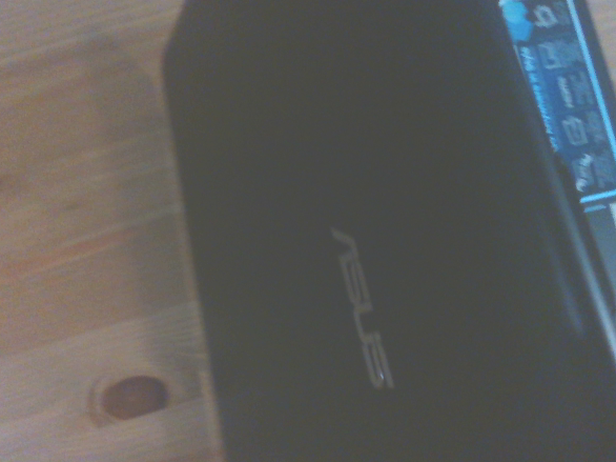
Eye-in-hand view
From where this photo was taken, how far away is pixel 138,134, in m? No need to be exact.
I'd estimate 0.33 m.

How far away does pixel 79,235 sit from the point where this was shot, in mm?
317 mm from the camera.

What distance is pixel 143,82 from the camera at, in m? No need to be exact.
Roughly 0.33 m from the viewpoint.

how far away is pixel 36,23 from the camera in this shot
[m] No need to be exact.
Roughly 0.34 m from the viewpoint.

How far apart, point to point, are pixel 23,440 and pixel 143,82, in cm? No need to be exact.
Around 19 cm.

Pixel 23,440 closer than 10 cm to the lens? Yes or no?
No

